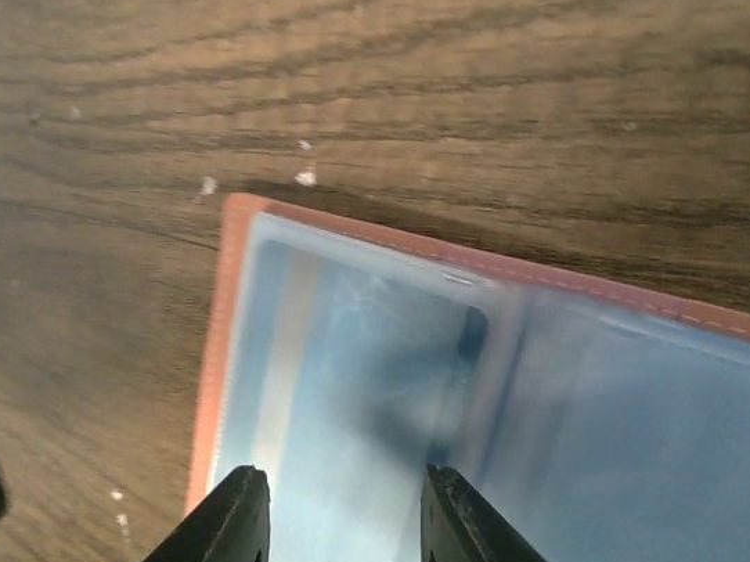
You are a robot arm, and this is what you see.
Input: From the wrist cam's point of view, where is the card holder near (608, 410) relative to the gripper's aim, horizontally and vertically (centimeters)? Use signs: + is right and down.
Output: [4.6, -1.5]
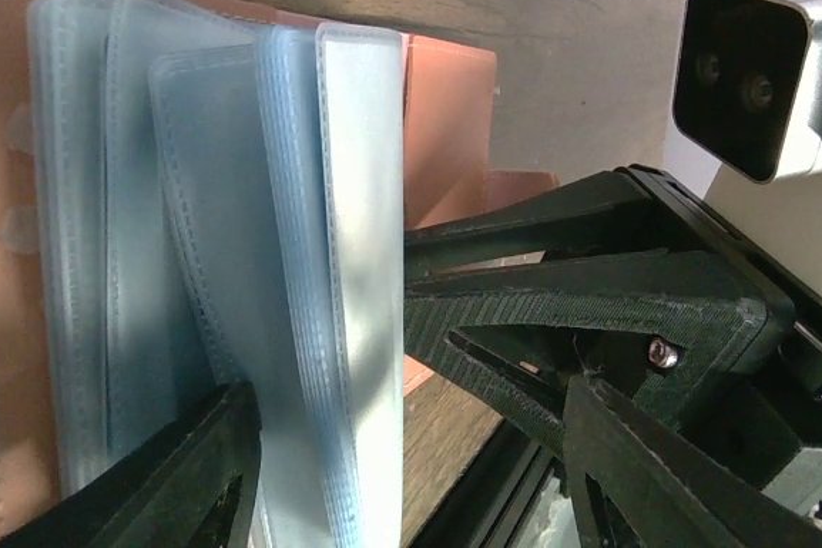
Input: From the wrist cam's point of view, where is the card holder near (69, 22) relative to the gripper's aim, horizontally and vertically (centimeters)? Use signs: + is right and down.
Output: [-4.4, -6.4]
